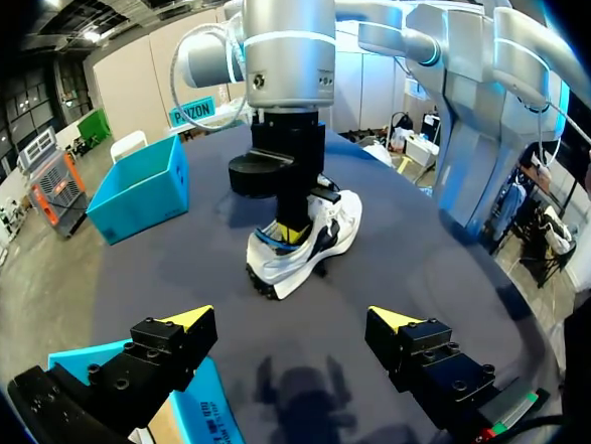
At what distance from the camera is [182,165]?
0.645 metres

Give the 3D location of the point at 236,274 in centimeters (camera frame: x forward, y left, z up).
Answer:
(39.5, 11.6, -10.2)

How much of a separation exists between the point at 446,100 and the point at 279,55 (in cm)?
72.4

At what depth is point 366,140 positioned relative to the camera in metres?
2.602

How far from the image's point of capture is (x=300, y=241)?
12.58 inches

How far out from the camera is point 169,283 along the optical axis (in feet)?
1.249

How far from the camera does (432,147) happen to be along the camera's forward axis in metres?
1.994

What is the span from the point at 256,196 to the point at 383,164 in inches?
23.47

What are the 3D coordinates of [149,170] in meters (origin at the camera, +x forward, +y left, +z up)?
(0.721, 0.608, 0.221)

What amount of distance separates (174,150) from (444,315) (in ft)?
2.671

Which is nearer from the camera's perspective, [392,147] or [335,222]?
[335,222]

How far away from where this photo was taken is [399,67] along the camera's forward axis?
6.969 ft

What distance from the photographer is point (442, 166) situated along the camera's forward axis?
752 mm

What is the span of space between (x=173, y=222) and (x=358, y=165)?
1.947ft

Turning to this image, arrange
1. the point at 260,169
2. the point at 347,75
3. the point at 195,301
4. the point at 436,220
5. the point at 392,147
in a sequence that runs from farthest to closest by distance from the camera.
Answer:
the point at 392,147
the point at 347,75
the point at 436,220
the point at 195,301
the point at 260,169

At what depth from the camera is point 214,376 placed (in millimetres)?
241

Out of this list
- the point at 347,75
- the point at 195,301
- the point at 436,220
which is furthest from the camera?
the point at 347,75

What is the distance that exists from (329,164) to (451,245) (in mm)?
443

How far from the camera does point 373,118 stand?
2604mm

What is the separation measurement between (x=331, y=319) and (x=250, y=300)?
0.478ft

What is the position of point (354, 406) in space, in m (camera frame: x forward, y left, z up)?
(0.210, -0.087, -0.262)

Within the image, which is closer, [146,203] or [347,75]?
[146,203]

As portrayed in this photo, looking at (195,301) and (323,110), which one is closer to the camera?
(195,301)
